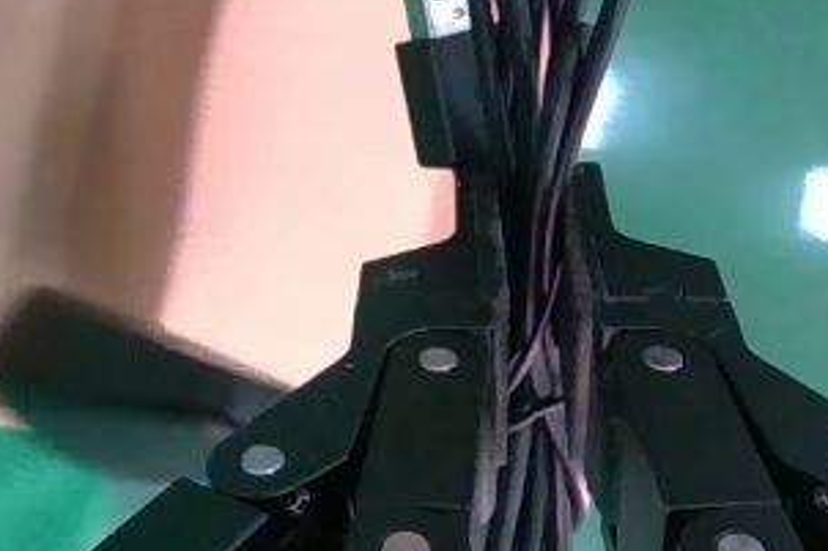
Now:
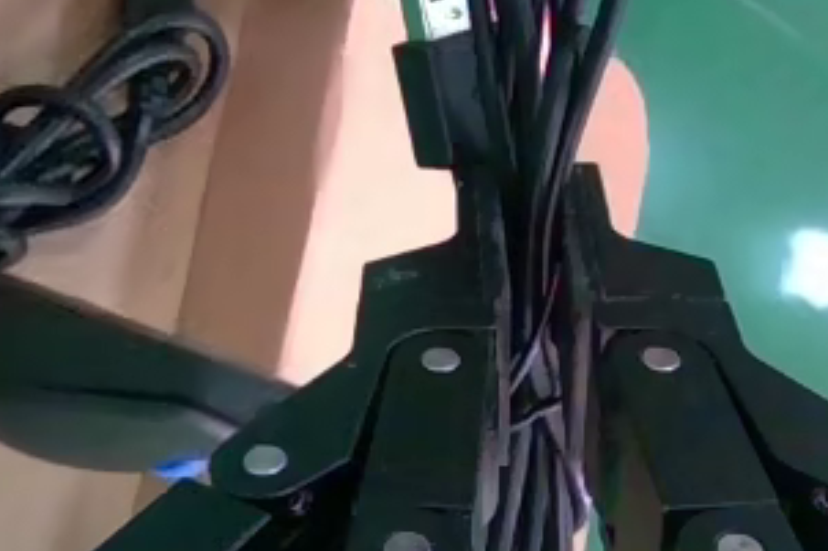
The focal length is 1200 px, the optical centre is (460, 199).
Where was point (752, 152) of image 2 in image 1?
[748, 64]
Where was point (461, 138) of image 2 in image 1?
on the gripper
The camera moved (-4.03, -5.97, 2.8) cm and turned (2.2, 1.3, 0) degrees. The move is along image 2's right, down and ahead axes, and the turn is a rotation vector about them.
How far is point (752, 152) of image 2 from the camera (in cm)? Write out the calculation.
In image 1: (748, 64)
Lens distortion: small
With the camera's turn undone = (748, 64) rotated by (-2.2, -1.3, 0) degrees = (718, 111)
Shift in y = 111 - 152 = -41 px
Pixels from centre = 111 - 199 = -88 px
Depth = (focal length × move down - pixels from centre × move ahead) / shift = (1200 × (-5.97) - (-88) × 2.8) / (-41) = (-7164 - (-246.4)) / (-41) = -6917.6 / (-41) = 168.7 cm
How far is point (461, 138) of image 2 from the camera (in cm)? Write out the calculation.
In image 1: it moves with the camera, so can't triangulate
Depth by eye ≈ 14.7 cm
